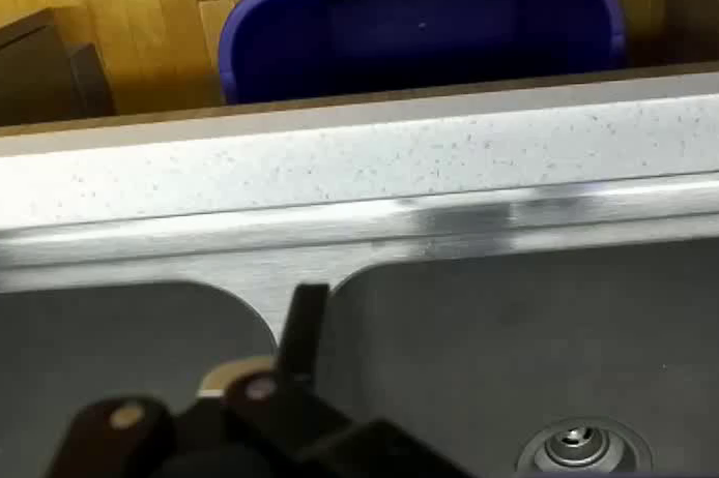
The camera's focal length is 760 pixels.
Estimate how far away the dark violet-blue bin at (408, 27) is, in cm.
70.8
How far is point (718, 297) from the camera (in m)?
0.56
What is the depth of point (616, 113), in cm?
36.8
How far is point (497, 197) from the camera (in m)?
0.39
